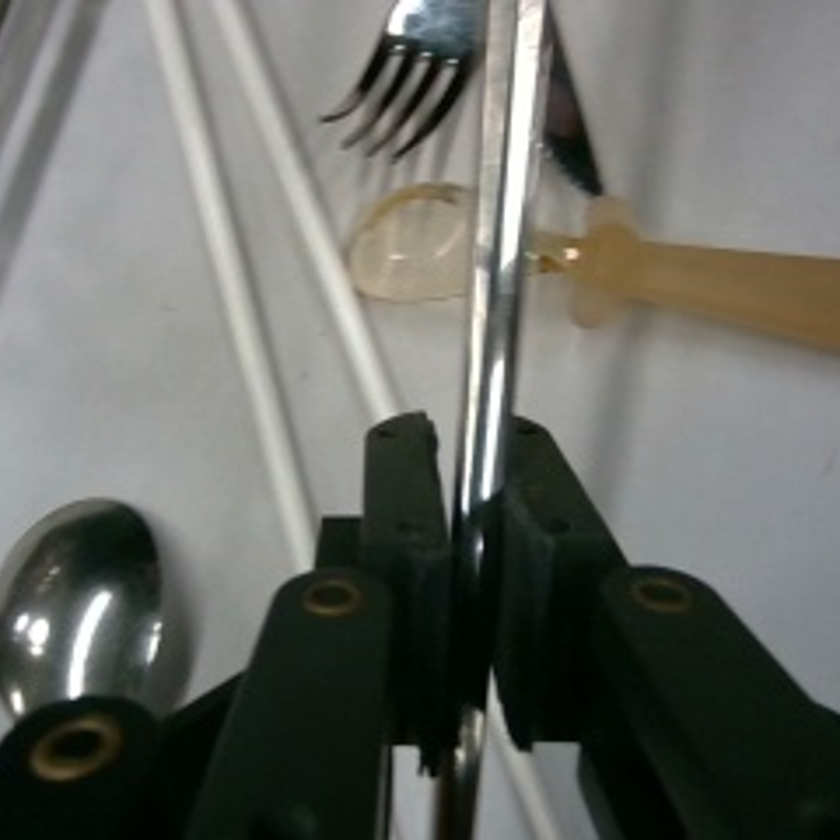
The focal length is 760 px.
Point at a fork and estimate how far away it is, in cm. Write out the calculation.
Location: (442, 43)
Endpoints: (377, 52), (454, 100)
Span in the image = sqrt((454 - 377)^2 + (100 - 52)^2) = 91 px
True span: about 2.2 cm
Distance = focal length * true span / span in the image = 760 * 2.2 / 91 = 18.4 cm
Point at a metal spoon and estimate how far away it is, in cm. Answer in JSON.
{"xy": [75, 621], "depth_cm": 14.7}
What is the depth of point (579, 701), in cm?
7.7
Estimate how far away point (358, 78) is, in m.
0.18
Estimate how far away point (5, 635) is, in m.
0.15
